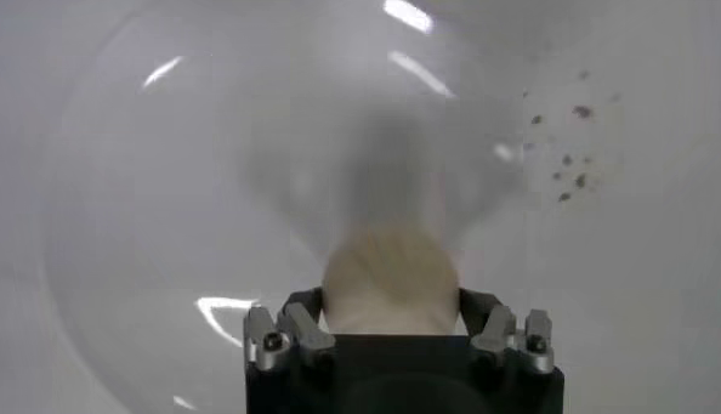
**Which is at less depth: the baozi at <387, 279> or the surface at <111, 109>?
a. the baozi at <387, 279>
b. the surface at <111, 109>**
a

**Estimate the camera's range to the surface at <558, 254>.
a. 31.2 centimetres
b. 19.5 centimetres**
a

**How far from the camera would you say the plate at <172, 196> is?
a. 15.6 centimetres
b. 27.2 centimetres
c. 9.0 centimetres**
b

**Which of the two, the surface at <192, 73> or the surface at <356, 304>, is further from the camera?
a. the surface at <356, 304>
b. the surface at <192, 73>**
b

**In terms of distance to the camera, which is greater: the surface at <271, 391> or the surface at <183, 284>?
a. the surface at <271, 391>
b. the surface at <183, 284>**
b

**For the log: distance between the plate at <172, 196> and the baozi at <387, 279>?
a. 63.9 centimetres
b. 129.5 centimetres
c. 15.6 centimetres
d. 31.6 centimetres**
c

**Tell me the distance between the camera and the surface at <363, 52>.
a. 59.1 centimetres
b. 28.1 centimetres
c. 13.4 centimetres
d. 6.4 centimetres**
b

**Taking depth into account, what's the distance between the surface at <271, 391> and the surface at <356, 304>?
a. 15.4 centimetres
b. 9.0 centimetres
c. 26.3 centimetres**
b

